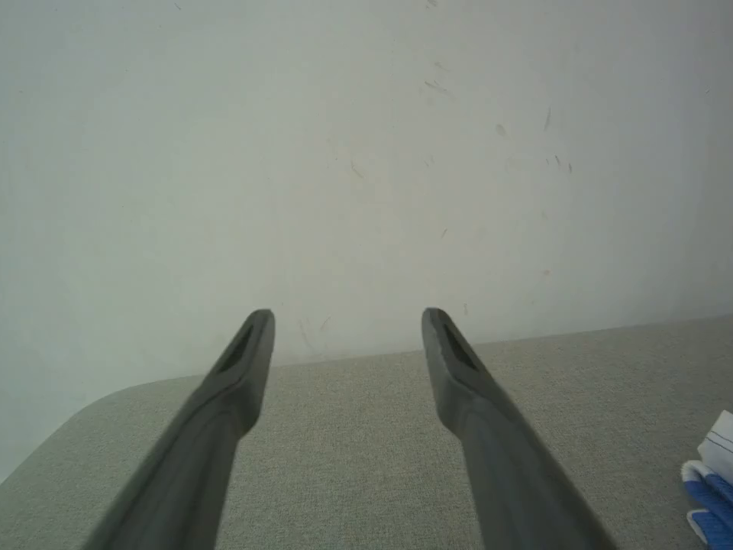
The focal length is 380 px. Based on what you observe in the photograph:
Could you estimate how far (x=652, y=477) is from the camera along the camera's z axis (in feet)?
0.825

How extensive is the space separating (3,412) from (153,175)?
552 mm

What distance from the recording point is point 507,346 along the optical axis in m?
0.450

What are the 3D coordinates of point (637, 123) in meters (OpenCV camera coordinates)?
(0.369, -0.206, 0.497)

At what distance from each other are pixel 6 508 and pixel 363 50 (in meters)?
0.608

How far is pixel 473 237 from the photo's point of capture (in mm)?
553

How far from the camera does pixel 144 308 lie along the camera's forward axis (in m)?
0.581

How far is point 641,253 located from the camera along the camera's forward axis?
56.8 cm

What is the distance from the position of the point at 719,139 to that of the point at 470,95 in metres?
0.366

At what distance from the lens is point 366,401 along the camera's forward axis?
0.382 m

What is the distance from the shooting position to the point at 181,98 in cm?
46.8

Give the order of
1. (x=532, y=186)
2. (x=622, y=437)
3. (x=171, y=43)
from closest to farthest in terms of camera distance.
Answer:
(x=622, y=437), (x=171, y=43), (x=532, y=186)

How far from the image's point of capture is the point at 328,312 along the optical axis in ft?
1.949

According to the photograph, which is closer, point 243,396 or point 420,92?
point 243,396

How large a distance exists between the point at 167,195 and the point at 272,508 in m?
0.426

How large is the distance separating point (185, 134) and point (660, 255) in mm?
717

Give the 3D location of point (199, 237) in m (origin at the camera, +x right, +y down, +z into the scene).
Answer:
(-0.245, -0.054, 0.539)

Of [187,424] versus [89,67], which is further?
[89,67]

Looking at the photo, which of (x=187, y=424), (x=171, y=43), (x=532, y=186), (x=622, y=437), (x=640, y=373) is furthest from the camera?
(x=532, y=186)

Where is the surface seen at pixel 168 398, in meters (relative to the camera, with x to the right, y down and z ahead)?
(-0.244, 0.152, 0.453)

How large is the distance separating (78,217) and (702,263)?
947mm

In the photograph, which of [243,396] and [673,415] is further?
[673,415]

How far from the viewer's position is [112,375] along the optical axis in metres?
0.628
